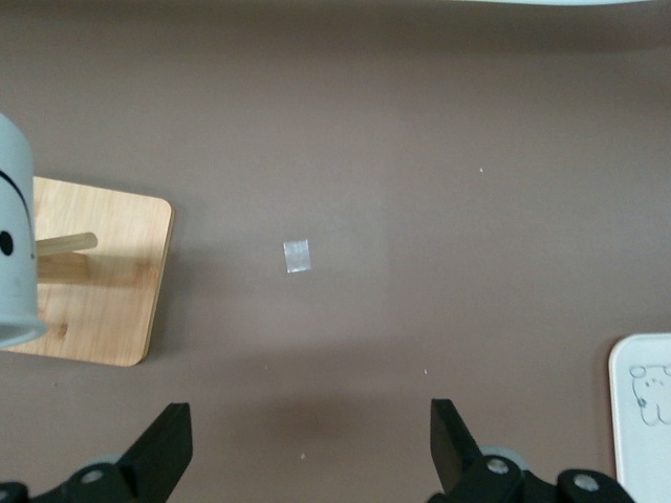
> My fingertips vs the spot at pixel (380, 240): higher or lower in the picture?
lower
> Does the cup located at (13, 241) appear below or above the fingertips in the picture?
above
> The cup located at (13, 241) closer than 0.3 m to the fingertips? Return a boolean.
true
